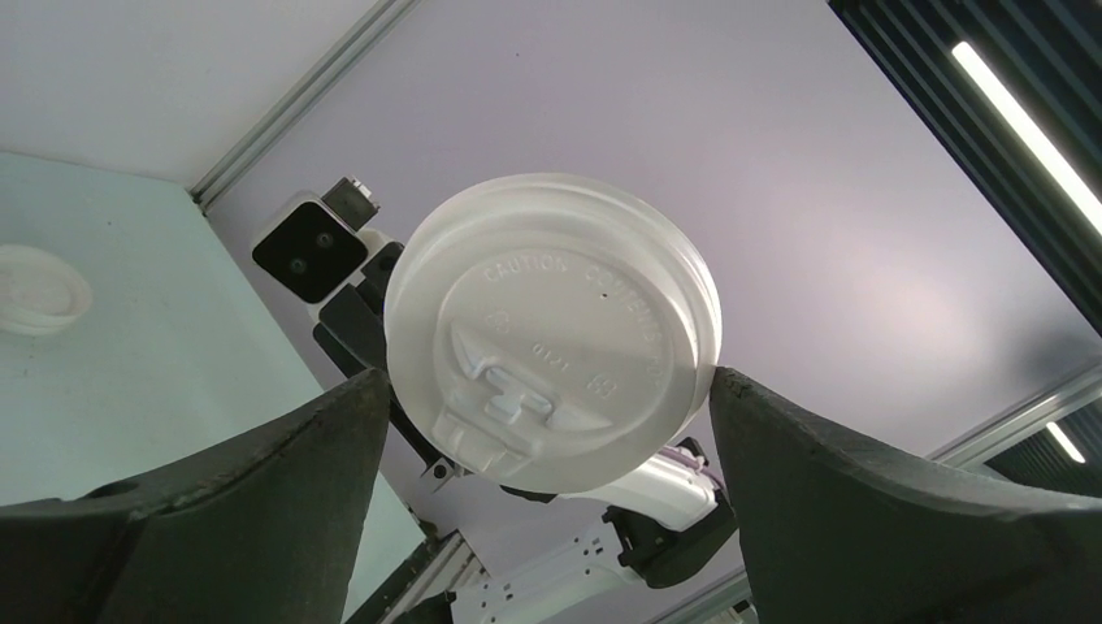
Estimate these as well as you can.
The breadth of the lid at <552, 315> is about 0.08 m.
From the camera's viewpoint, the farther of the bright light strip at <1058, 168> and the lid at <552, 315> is the bright light strip.
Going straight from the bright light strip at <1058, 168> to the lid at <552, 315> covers 3.18 m.
